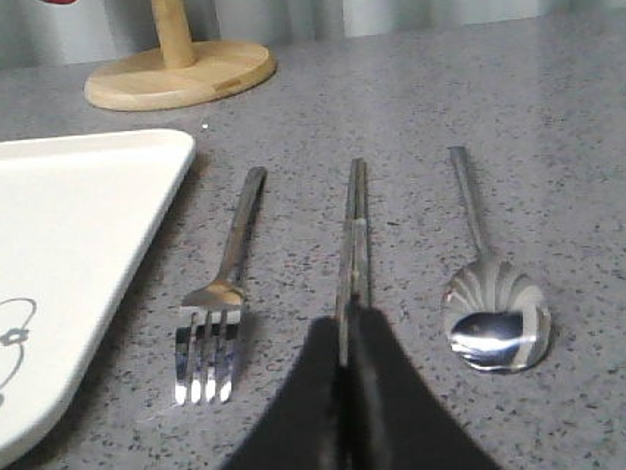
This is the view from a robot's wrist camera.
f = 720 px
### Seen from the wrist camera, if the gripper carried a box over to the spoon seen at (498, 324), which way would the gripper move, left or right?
right

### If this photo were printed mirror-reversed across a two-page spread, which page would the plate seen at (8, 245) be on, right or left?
right

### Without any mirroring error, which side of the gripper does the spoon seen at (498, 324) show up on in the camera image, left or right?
right

